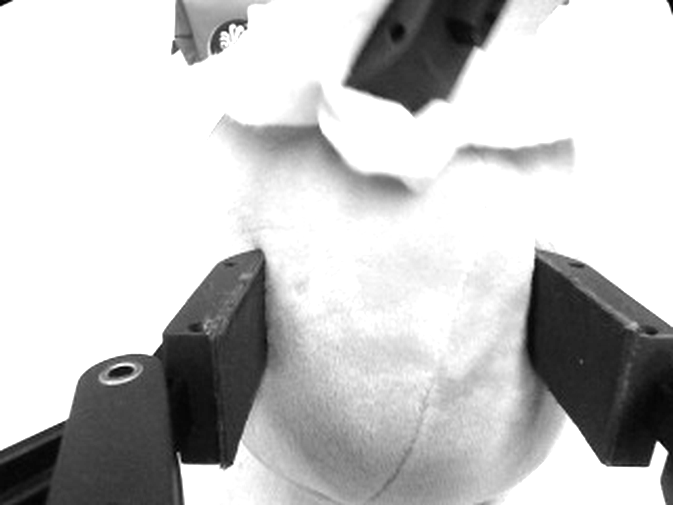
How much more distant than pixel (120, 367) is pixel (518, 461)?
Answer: roughly 0.8 inches
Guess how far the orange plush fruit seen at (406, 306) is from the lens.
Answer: roughly 3.0 inches
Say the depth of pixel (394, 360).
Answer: roughly 3.0 inches
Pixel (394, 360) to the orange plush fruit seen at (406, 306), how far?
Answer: roughly 0.4 inches
